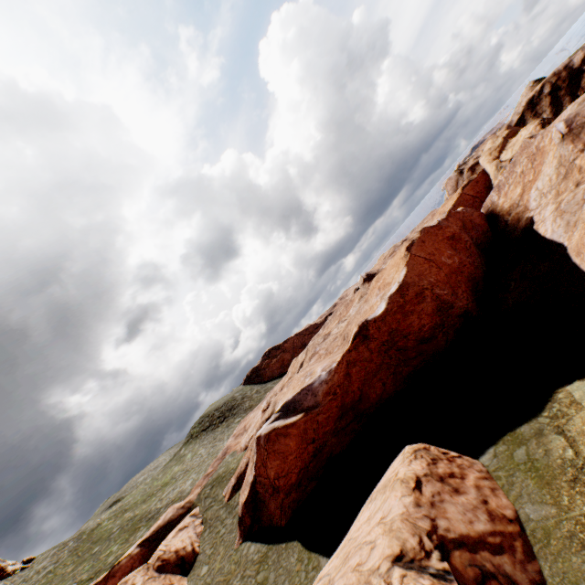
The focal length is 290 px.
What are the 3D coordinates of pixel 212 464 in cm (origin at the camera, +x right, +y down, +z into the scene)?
(-1022, 2202, 3738)

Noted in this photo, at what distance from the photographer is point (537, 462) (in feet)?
39.9

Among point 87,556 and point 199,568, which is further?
point 87,556

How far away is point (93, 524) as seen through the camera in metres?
47.5

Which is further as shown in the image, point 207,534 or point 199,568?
point 207,534

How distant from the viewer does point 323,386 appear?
21.4 meters

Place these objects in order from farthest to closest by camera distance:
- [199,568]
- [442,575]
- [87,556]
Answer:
[87,556] → [199,568] → [442,575]

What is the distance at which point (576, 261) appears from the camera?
19.0 m

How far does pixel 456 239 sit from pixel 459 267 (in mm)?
4493

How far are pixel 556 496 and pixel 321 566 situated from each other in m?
11.2

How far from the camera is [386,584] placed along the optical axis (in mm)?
8906

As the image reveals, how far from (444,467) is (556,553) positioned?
14.5ft

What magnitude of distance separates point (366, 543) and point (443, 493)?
149 inches

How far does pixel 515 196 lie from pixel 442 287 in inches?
707

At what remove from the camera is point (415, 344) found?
938 inches

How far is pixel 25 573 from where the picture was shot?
143 feet

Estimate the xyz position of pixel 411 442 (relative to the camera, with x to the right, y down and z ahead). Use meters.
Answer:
(7.42, 9.35, 18.19)

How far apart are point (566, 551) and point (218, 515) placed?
25687 millimetres

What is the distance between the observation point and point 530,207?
96.7ft

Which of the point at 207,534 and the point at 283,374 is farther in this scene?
the point at 283,374

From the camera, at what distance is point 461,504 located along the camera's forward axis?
37.7ft

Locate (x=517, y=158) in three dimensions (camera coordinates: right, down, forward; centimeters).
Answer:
(2590, -1539, 3362)

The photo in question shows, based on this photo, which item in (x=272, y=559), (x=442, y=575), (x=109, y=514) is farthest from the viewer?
(x=109, y=514)
